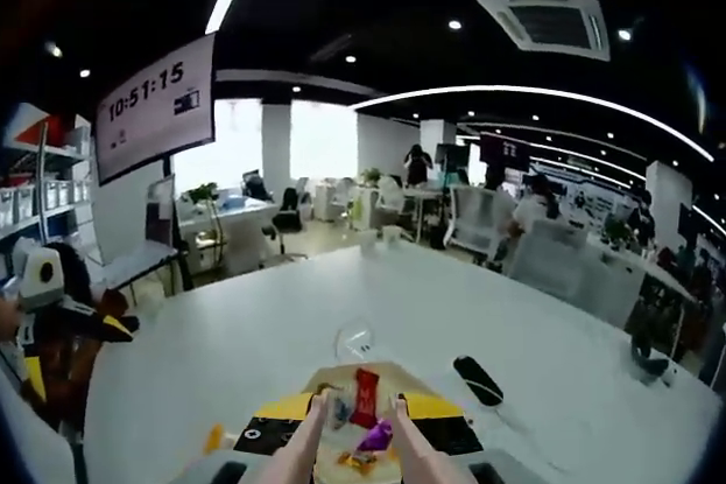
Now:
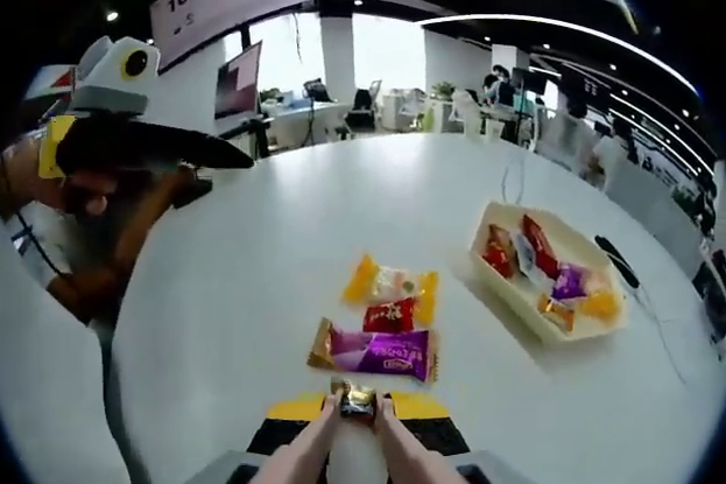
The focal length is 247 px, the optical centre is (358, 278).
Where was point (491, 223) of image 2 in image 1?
moved
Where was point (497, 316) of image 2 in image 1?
hidden
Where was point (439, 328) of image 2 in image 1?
hidden
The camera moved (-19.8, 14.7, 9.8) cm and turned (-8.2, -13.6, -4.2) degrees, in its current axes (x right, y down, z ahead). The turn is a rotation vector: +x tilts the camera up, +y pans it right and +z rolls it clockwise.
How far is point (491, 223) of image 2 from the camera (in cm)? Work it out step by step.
Same point in image 1: it moved, so can't triangulate
Depth ~ 22.4 cm
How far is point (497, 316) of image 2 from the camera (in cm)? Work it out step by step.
Same point in image 1: hidden, so can't triangulate
Depth ~ 21.1 cm
